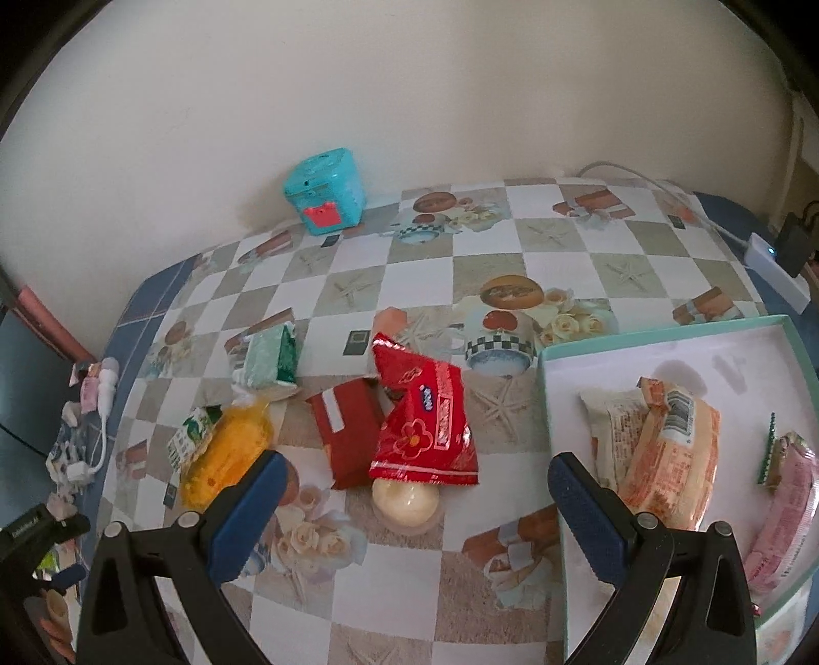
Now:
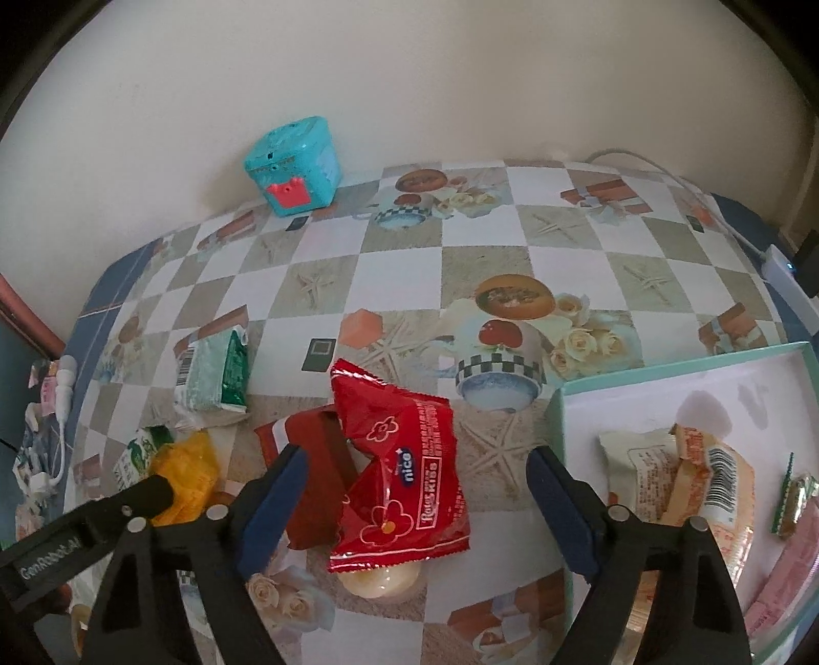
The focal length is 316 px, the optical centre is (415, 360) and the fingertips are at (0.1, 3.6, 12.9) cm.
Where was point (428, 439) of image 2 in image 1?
[443, 382]
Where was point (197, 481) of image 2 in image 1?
[253, 442]
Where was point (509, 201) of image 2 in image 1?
[508, 216]
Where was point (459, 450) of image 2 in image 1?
[467, 403]
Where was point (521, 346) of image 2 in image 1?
[516, 329]
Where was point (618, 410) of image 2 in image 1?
[597, 374]
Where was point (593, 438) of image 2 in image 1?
[575, 394]
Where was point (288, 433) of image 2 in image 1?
[337, 396]
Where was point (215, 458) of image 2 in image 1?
[268, 425]
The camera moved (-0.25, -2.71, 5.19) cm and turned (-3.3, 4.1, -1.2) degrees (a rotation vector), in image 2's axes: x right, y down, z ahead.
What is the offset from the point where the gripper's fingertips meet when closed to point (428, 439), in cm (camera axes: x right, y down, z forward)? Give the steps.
In image 1: (443, 382)
Lens distortion: small
With the camera's turn undone = (443, 382) rotated by (3.3, -4.1, 1.2) degrees = (420, 364)
Parallax in y = 364 - 439 = -75 px
Pixels from centre = 364 - 360 = 4 px
Depth = (focal length * move down - pixels from centre * move ahead) / parallax = (316 * (-2.71) - 4 * 5.19) / (-75) = (-856.36 - 20.76) / (-75) = -877.12 / (-75) = 11.7 cm
Right of the camera = (x - centre x) * depth / focal length = (428 - 415) * 11.7 / 316 = 0.5 cm
Down from the camera = (y - centre y) * depth / focal length = (439 - 360) * 11.7 / 316 = 2.9 cm
From the fingertips = (right, down, depth) - fingertips = (0.5, 2.9, 11.7) - (0.1, 3.6, 12.9) = (0.4, -0.7, -1.2) cm
Between the fingers? yes
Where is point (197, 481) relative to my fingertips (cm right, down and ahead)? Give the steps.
In image 1: (253, 442)
Lens distortion: too large to triangulate
Depth by eye: about 13.5 cm
Right of the camera: about -12.1 cm
Down from the camera: about 6.7 cm
From the fingertips = (right, down, depth) - fingertips = (-12.1, 6.7, 13.5) - (0.1, 3.6, 12.9) = (-12.2, 3.1, 0.6) cm
Between the fingers? no
